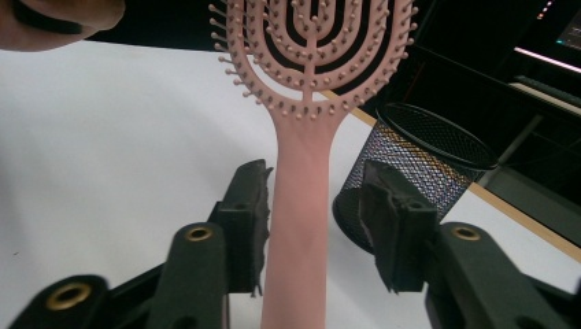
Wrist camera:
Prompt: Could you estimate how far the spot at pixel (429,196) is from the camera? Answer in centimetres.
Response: Along the camera's viewing axis, the spot at pixel (429,196) is 20.3 cm out.

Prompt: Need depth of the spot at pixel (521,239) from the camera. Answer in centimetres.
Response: Along the camera's viewing axis, the spot at pixel (521,239) is 32.5 cm out.

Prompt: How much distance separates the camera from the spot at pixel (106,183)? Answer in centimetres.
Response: The spot at pixel (106,183) has a depth from the camera of 20.7 cm.

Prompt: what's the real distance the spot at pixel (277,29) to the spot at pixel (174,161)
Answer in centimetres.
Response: The 3D distance between the spot at pixel (277,29) and the spot at pixel (174,161) comes to 16.8 cm.

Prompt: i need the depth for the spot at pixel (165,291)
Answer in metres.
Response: The spot at pixel (165,291) appears at a camera distance of 0.051 m.

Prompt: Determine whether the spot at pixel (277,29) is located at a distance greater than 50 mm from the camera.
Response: yes

